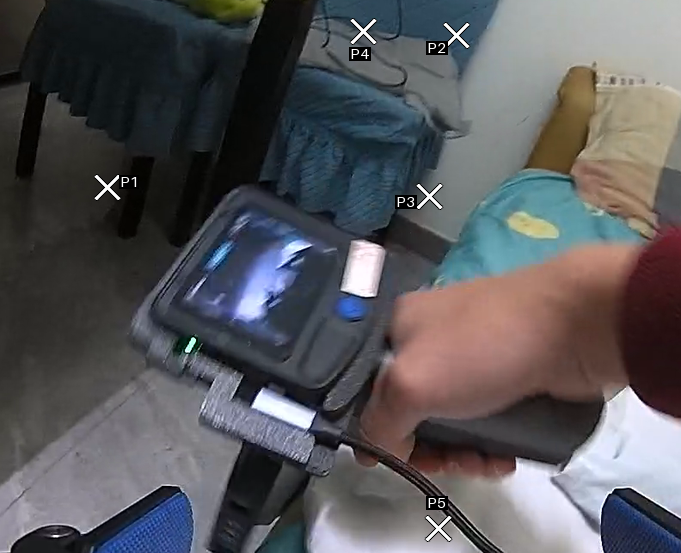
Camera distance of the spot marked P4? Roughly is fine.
1.3 m.
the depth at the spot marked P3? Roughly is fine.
1.5 m.
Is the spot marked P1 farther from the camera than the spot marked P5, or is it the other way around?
The spot marked P1.
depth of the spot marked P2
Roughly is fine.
1.3 m.
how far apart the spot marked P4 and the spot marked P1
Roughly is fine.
0.6 m.
